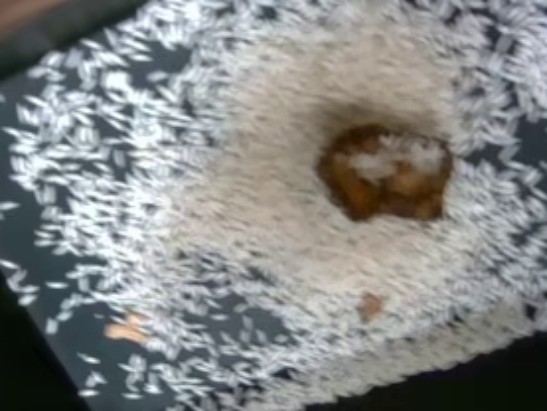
Operator: From the camera's point of view, is point column 468, row 121 or point column 149, row 410 farther away?
Robot: point column 149, row 410
Operator: Which one is closer to the lens, point column 486, row 348 or point column 386, row 131, in this image?
Robot: point column 386, row 131
Operator: What's the camera depth reading for point column 32, row 222?
Robot: around 23.9cm
